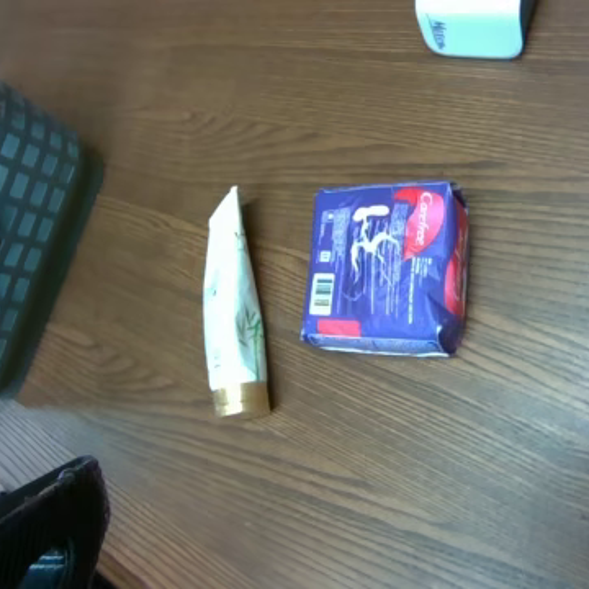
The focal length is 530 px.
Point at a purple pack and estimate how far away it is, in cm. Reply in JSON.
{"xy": [385, 305], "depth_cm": 39.2}
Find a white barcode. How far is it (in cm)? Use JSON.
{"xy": [323, 285], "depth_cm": 42.2}
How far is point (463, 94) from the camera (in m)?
0.468
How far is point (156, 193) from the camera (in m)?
0.613
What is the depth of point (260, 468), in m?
0.476
